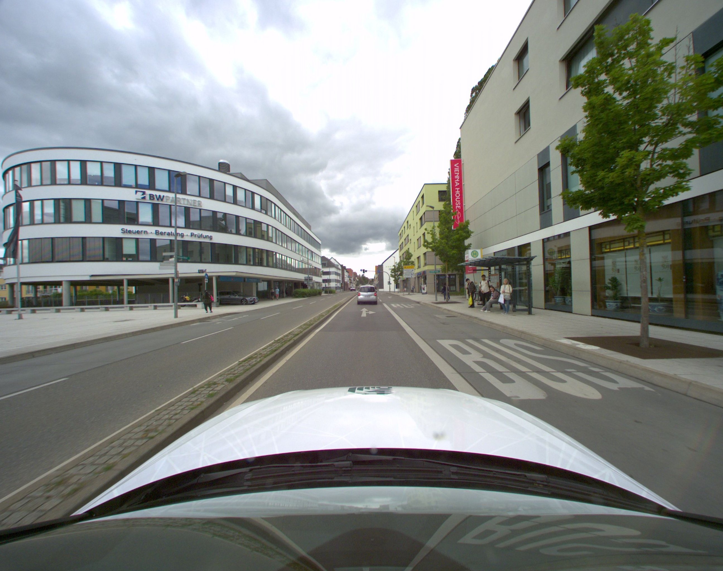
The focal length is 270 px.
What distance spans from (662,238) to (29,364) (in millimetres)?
17491

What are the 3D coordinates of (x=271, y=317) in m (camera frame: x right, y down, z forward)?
(-5.24, 1.80, 14.89)

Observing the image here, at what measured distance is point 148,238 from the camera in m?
27.5

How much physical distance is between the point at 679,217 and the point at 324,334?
414 inches

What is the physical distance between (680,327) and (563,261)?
561 centimetres

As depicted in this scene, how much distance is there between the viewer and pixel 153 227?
27740 mm

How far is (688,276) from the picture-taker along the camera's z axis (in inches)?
288

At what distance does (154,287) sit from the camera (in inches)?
1436

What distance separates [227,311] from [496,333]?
18.6 meters

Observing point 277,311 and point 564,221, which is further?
point 277,311

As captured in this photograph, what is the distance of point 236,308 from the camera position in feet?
76.6

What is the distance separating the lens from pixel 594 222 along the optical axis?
10.0 meters

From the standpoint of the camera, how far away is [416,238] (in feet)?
152

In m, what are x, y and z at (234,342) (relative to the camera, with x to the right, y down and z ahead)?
(-3.79, 1.67, 7.78)

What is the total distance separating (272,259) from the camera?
39.7 metres

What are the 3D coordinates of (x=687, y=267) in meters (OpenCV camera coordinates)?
(8.71, -0.45, 7.34)

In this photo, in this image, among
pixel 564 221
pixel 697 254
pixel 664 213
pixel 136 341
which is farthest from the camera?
pixel 564 221

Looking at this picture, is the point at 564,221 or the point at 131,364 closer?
the point at 131,364

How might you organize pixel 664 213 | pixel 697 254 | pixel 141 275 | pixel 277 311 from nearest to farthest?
1. pixel 697 254
2. pixel 664 213
3. pixel 277 311
4. pixel 141 275

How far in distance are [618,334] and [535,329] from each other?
1831 millimetres

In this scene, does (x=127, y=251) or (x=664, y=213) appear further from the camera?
(x=127, y=251)

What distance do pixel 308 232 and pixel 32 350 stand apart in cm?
5722

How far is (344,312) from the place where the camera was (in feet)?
50.1
